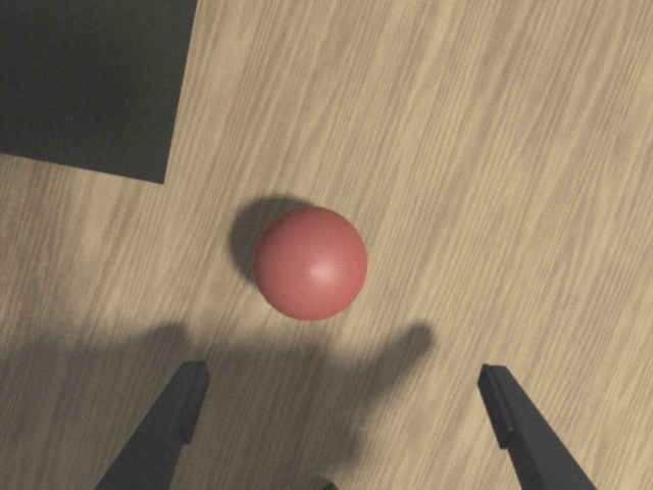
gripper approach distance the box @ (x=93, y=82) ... 0.6 in
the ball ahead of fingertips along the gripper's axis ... 0.3 in
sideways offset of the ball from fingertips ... left by 0.5 in
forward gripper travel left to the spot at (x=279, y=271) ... 0.3 in
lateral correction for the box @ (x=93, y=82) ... left
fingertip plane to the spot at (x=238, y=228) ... 2.0 in
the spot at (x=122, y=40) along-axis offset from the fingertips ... 1.3 in
